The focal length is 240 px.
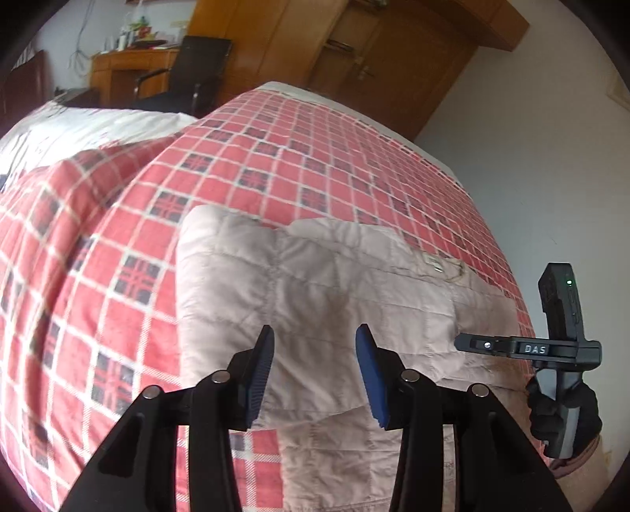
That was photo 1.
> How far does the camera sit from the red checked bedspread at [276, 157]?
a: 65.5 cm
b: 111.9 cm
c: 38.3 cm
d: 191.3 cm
c
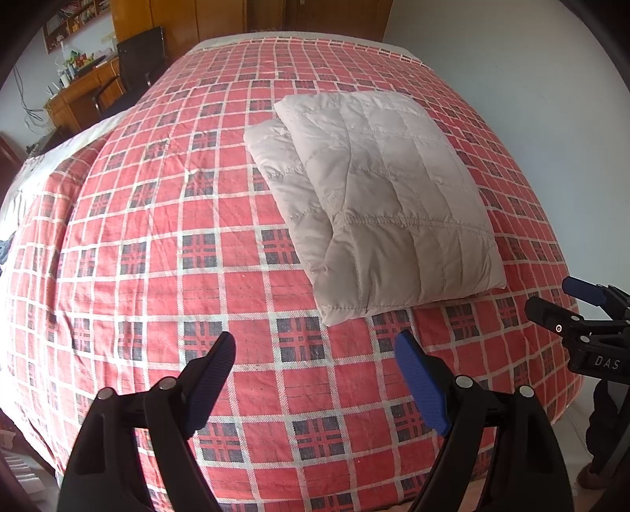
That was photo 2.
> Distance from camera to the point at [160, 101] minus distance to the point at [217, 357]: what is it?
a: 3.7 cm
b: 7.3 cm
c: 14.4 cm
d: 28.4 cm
d
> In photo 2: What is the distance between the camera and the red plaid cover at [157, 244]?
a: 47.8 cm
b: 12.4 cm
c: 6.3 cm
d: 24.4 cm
d
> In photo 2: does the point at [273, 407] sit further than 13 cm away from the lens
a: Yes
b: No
a
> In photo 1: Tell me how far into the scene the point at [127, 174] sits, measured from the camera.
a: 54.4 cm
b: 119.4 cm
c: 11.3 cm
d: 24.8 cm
d
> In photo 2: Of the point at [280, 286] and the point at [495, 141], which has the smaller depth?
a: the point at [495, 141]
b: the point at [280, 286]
b
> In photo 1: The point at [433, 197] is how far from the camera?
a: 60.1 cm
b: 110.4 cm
a
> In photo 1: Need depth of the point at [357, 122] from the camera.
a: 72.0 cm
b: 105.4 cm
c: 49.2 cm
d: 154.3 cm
a
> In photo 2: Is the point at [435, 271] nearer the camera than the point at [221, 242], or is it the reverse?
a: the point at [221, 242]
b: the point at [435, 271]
b
